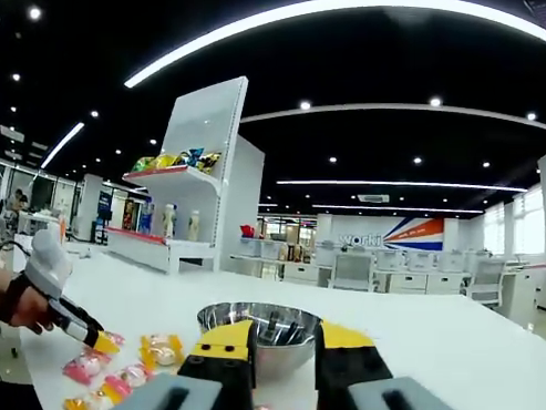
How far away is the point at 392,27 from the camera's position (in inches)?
61.96

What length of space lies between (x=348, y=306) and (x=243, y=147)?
3.209 meters

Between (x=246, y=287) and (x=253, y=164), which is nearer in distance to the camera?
(x=246, y=287)

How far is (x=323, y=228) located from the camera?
19.005 ft

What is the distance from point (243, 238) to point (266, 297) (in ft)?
7.377

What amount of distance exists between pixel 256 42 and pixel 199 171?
71.24 inches

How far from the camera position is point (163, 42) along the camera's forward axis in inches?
75.88

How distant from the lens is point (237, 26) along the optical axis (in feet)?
4.928

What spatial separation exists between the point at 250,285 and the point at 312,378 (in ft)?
2.589

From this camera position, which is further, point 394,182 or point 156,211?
point 394,182

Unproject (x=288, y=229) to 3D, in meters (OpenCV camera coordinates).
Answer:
(0.385, 0.618, 5.778)

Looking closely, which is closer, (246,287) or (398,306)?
(398,306)

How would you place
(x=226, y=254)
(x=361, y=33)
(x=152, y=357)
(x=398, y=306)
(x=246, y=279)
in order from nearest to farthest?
(x=152, y=357), (x=398, y=306), (x=246, y=279), (x=361, y=33), (x=226, y=254)

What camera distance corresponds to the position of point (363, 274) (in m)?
2.191

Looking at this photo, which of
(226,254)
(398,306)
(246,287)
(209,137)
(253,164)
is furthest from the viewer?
(253,164)

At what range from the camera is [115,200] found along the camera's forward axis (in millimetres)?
6308

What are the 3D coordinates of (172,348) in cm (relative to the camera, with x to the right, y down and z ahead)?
(-16.9, 23.3, 30.5)

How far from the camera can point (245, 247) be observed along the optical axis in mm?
3036

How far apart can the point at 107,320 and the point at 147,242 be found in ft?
2.475

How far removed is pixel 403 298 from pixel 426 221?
5.589 metres

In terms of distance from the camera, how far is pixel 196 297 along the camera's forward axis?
70.0 centimetres

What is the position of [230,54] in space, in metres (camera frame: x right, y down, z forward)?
(-0.514, -1.765, 2.311)

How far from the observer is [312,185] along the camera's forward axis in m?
5.428
